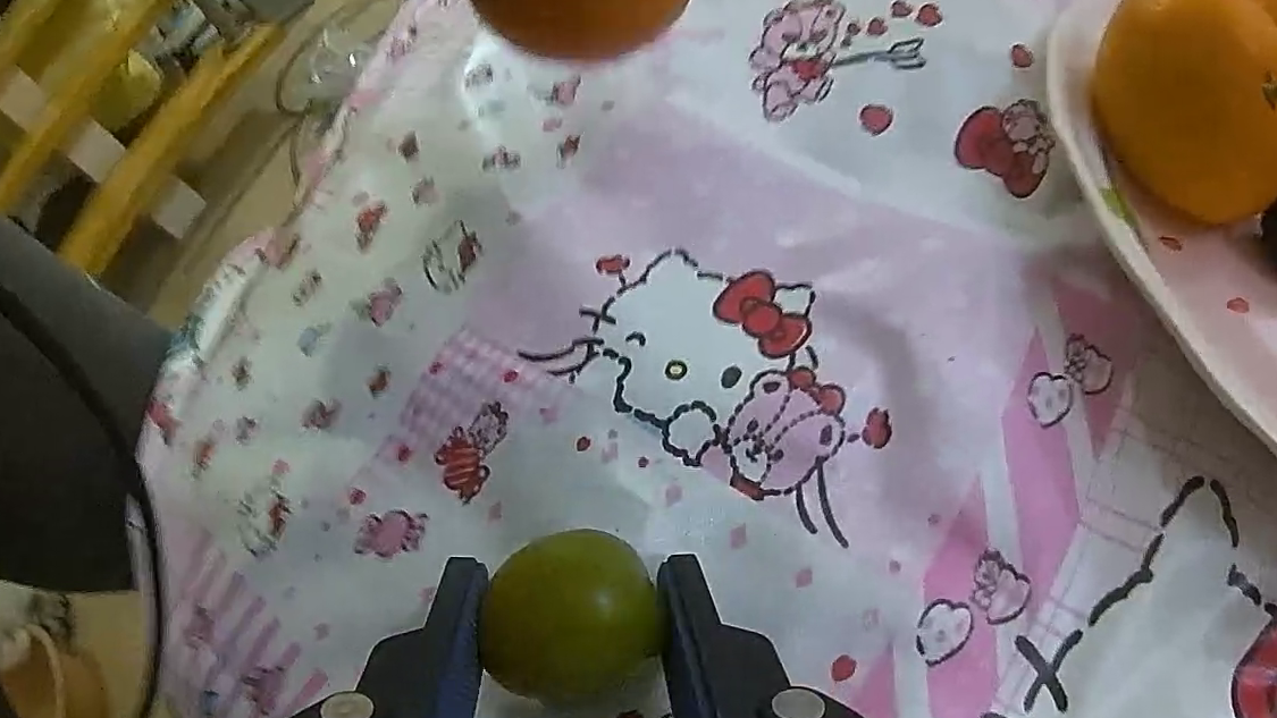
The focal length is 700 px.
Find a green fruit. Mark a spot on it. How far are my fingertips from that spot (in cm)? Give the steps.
Where the fingertips would meet: pixel (578, 595), depth ≈ 12.9 cm
Green fruit: pixel (572, 616), depth ≈ 10.8 cm
Ahead = object depth - fingertip depth = 10.8 - 12.9 = -2.1 cm
Right of the fingertips ≈ -0.1 cm
Down from the fingertips ≈ -0.2 cm
Distance = sqrt(ahead^2 + right^2 + down^2) = sqrt((-2.1)^2 + (-0.1)^2 + (-0.2)^2) = 2.1 cm
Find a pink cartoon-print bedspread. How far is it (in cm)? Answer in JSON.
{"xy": [773, 294], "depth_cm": 15.8}
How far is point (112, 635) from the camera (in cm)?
87.3
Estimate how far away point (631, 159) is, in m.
0.178
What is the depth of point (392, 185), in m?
0.195
